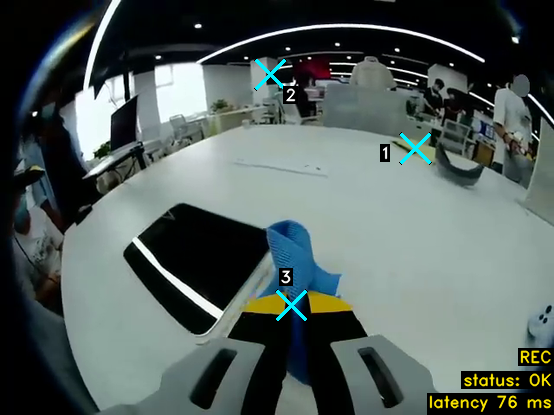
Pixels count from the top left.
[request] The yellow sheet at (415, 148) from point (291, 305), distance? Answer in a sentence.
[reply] It's about 752mm.
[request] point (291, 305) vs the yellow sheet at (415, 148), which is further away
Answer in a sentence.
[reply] The yellow sheet at (415, 148) is farther.
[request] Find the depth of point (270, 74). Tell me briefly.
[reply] 3097mm from the camera.
